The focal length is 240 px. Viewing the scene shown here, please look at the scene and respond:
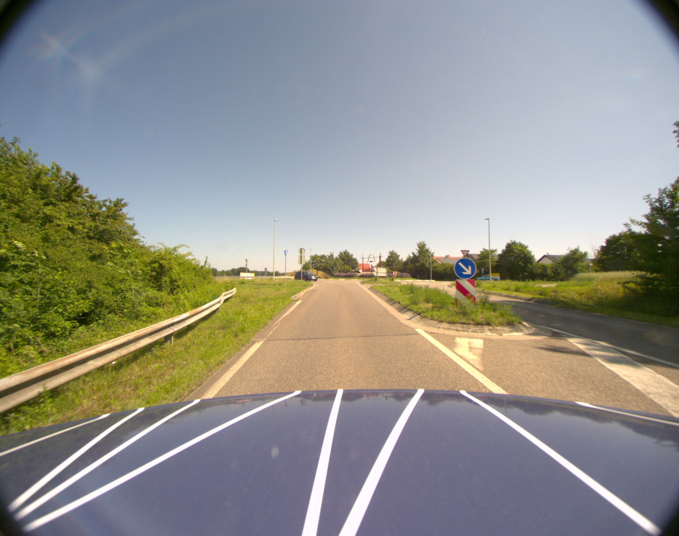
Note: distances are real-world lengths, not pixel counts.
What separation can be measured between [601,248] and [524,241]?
15.1 m

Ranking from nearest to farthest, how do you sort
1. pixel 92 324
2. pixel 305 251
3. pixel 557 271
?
pixel 92 324
pixel 305 251
pixel 557 271

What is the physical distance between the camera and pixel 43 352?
191 inches

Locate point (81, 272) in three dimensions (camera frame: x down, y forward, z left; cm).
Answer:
(6, 860, 937)

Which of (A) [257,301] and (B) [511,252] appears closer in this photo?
(A) [257,301]

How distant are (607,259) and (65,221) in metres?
75.7

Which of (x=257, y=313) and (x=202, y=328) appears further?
(x=257, y=313)

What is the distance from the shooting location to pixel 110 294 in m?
9.50

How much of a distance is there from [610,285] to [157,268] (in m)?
24.5

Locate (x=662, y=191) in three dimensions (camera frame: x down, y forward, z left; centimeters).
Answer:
(-351, 1065, -1439)

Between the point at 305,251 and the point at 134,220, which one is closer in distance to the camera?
the point at 134,220

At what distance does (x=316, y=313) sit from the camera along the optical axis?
8966 mm

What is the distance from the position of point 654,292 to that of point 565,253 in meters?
52.7

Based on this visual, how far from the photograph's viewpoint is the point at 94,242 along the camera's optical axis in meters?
13.2

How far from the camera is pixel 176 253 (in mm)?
21963

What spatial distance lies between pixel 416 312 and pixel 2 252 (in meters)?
10.7

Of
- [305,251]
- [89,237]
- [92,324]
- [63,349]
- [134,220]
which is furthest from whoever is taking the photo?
[305,251]

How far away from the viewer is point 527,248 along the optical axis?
49.5m

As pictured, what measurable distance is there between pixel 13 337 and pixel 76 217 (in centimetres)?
1214

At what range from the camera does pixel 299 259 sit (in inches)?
1022

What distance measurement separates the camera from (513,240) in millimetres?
51866

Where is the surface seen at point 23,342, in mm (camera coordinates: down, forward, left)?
(1348, 4494, 5971)

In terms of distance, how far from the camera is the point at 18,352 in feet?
15.1
